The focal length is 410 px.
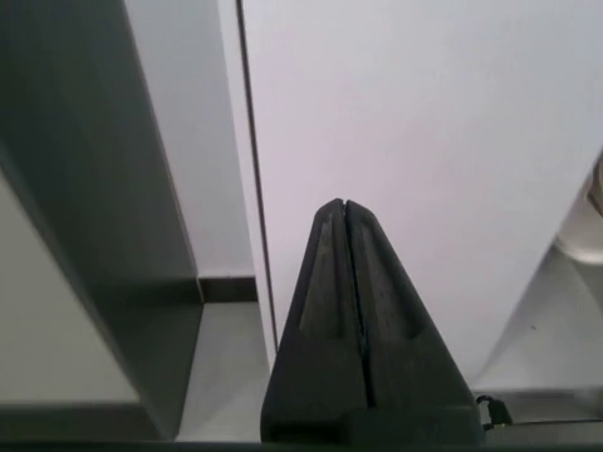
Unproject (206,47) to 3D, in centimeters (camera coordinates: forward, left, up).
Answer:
(50.7, 11.6, 21.8)

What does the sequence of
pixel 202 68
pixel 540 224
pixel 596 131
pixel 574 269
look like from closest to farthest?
1. pixel 596 131
2. pixel 540 224
3. pixel 202 68
4. pixel 574 269

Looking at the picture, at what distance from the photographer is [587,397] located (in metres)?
0.578

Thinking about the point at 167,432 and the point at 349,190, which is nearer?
the point at 349,190

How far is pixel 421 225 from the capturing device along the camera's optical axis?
330mm

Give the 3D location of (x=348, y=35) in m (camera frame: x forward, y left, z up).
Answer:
(0.232, -0.026, 0.107)

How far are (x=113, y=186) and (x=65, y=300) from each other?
127mm

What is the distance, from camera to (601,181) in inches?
18.33

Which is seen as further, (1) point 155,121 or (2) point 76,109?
(1) point 155,121

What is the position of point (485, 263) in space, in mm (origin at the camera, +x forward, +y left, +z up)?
(363, -163, -33)

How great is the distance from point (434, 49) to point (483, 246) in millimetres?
180

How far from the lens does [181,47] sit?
1.662 feet

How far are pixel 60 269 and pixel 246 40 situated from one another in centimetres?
26.1

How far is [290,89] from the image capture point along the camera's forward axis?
0.253 m

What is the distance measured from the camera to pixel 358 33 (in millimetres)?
232

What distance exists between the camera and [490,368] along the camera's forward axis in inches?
21.65

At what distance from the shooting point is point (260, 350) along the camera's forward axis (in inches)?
29.09

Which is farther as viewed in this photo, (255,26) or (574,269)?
(574,269)

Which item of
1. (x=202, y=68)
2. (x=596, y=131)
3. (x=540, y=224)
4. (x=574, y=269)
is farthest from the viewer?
(x=574, y=269)

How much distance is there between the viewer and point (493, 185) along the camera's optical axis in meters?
0.305

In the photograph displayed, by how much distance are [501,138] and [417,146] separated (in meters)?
0.058

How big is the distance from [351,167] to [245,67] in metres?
0.098

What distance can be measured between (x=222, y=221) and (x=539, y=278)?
0.517 metres
